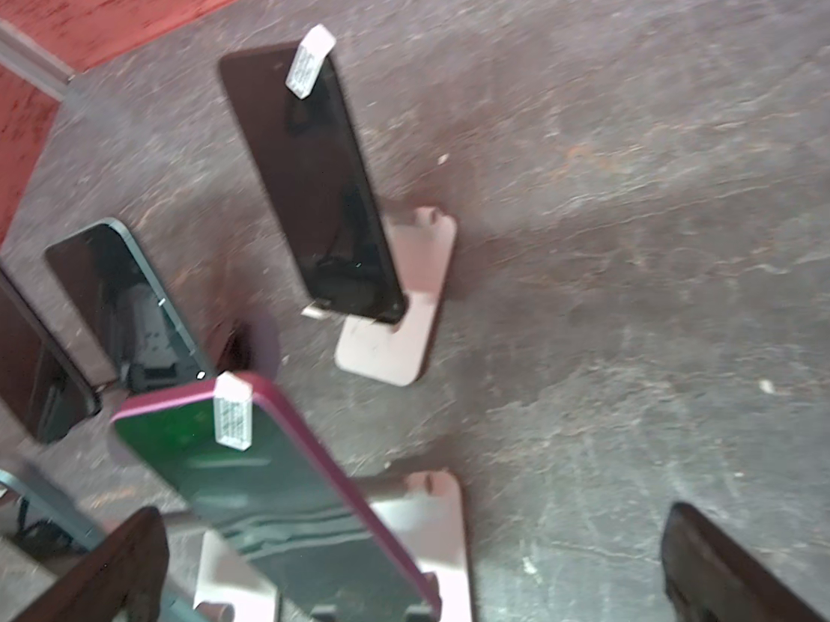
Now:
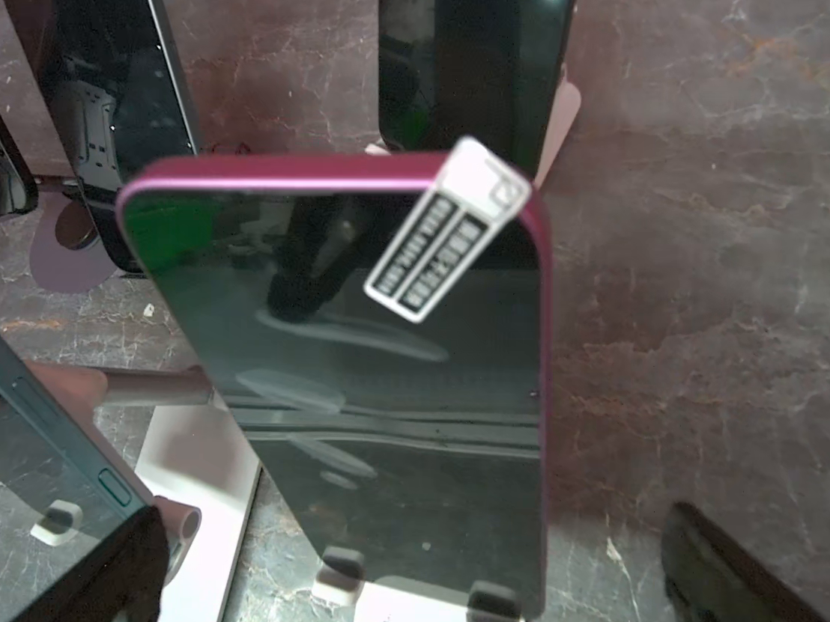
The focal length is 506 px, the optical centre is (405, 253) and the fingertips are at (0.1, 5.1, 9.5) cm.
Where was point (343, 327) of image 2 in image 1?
[226, 458]
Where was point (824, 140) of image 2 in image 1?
[622, 211]
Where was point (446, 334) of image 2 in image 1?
[268, 450]
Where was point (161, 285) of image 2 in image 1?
[150, 460]
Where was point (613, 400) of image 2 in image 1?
[513, 449]
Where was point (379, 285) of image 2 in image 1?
[226, 436]
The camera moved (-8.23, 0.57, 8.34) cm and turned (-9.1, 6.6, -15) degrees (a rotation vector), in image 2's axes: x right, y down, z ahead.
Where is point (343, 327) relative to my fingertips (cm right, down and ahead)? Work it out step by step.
Same point in image 1: (226, 458)
Lens distortion: small
Without the rotation = (226, 458) rotated by (9.1, -6.6, 15) degrees = (129, 318)
Shift in x = 129 - 343 = -214 px
Pixels from centre = 129 - 405 = -276 px
Depth = (focal length × move right - pixels from centre × move ahead) / shift = (506 × (-8.23) - (-276) × 8.34) / (-214) = (-4164.38 - (-2301.84)) / (-214) = -1862.54 / (-214) = 8.7 cm
Right of the camera = (x - centre x) × depth / focal length = (343 - 405) × 8.7 / 506 = -1.1 cm
Down from the camera = (y - centre y) × depth / focal length = (327 - 253) × 8.7 / 506 = 1.3 cm
Offset = (right, down, depth) - fingertips = (-1.1, 1.3, 8.7) - (0.1, 5.1, 9.5) = (-1.2, -3.8, -0.8) cm
Between the fingers? no
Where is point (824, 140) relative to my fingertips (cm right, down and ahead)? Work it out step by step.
Same point in image 1: (622, 211)
Lens distortion: small
Without the rotation = (622, 211) rotated by (9.1, -6.6, 15) degrees = (573, 182)
Shift in x = 573 - 824 = -251 px
Pixels from centre = 573 - 405 = 168 px
Depth = (focal length × move right - pixels from centre × move ahead) / shift = (506 × (-8.23) - 168 × 8.34) / (-251) = (-4164.38 - 1401.12) / (-251) = -5565.5 / (-251) = 22.2 cm
Right of the camera ≈ 18.4 cm
Down from the camera ≈ -4.6 cm
Offset = (right, down, depth) - fingertips = (18.4, -4.6, 22.2) - (0.1, 5.1, 9.5) = (18.3, -9.7, 12.7) cm
Between the fingers? no
